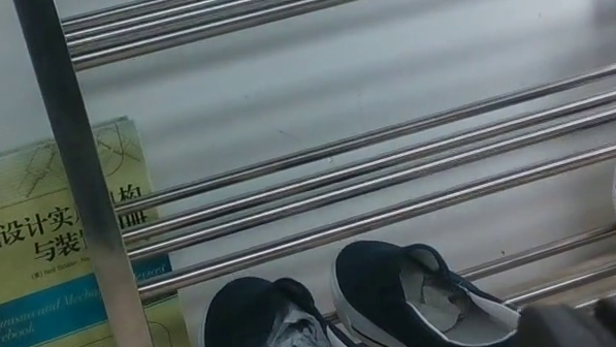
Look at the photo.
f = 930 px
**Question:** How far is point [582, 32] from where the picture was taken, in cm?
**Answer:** 85.9 cm

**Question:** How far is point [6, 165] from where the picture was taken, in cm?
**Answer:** 68.9 cm

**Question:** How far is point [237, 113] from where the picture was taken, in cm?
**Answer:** 77.5 cm

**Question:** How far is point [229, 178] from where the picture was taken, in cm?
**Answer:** 71.9 cm

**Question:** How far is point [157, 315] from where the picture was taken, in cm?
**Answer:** 76.1 cm

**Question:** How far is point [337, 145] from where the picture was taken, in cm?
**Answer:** 74.0 cm

